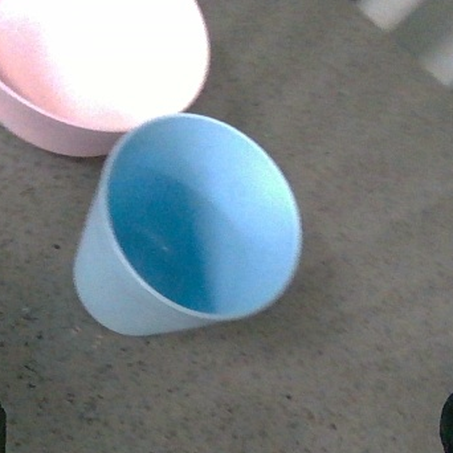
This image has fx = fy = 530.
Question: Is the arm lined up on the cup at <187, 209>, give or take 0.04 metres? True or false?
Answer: true

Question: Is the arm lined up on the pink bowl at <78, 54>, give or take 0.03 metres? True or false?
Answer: false

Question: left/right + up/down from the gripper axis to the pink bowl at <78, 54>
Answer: 0.061 metres left, 0.040 metres up

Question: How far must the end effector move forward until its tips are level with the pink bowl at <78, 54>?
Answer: approx. 0.225 metres

